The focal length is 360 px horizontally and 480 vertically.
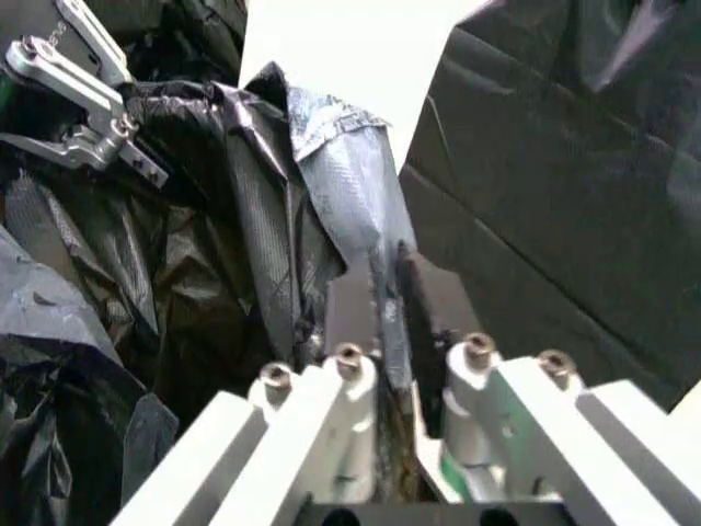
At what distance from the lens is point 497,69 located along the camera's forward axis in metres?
0.35

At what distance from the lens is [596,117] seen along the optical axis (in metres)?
0.30

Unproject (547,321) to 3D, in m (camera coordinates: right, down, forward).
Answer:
(0.197, 0.042, 0.343)

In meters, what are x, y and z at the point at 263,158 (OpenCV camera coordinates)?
(-0.038, -0.036, 0.161)

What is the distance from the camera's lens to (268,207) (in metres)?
0.16

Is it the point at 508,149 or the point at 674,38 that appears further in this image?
the point at 508,149

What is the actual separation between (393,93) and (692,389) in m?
0.38

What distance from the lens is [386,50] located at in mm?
467

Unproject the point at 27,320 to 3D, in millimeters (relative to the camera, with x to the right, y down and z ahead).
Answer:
(-108, 14, 119)

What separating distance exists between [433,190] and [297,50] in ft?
1.05

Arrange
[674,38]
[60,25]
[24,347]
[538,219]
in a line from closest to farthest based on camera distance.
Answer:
[24,347] → [60,25] → [674,38] → [538,219]

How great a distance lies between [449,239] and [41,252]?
0.36 metres

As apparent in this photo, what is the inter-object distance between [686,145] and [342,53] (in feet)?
1.32

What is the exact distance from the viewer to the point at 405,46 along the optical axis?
44.6 cm

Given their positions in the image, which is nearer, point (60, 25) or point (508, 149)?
point (60, 25)

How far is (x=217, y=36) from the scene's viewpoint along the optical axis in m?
0.70

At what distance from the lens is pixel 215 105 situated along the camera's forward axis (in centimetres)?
18.7

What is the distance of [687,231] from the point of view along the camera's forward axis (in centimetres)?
26.9

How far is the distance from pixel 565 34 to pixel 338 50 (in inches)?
12.10

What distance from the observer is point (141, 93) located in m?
0.20

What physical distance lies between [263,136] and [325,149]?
3.8 centimetres

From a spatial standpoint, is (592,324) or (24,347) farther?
(592,324)

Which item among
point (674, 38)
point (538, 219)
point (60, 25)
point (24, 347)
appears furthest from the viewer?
point (538, 219)
